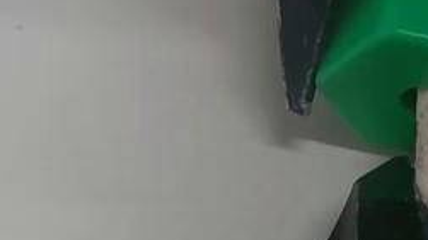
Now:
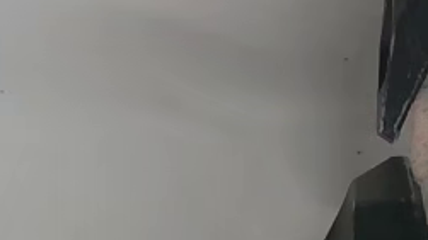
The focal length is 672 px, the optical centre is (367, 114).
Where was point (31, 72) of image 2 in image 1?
[38, 48]
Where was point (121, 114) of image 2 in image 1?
[141, 94]
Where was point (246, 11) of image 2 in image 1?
out of view
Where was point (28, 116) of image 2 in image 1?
[34, 102]
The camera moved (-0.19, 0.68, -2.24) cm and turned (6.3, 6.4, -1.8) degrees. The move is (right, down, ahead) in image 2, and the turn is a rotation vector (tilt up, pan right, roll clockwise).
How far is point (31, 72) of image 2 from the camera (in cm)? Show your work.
Match in image 1: (38, 48)
Lens distortion: small
Without the rotation = (38, 48) rotated by (-6.3, -6.4, 1.8) degrees = (-57, 108)
Shift in x = -57 - 31 = -88 px
Pixels from centre = -57 - 367 = -424 px
Depth = (focal length * move right - pixels from centre * move ahead) / shift = (672 * (-0.19) - (-424) * (-2.24)) / (-88) = (-127.68 - 949.76) / (-88) = -1077.44 / (-88) = 12.2 cm
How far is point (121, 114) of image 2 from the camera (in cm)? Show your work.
Match in image 1: (141, 94)
Lens distortion: small
Without the rotation = (141, 94) rotated by (-6.3, -6.4, 1.8) degrees = (53, 160)
Shift in x = 53 - 121 = -68 px
Pixels from centre = 53 - 367 = -314 px
Depth = (focal length * move right - pixels from centre * move ahead) / shift = (672 * (-0.19) - (-314) * (-2.24)) / (-68) = (-127.68 - 703.36) / (-68) = -831.04 / (-68) = 12.2 cm
